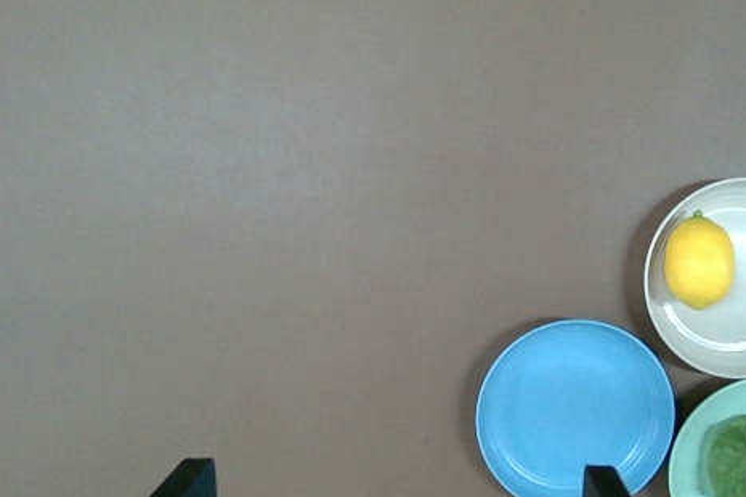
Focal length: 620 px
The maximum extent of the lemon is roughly 4 in.
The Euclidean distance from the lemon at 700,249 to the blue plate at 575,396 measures 7 in.
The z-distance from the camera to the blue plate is 25 in.
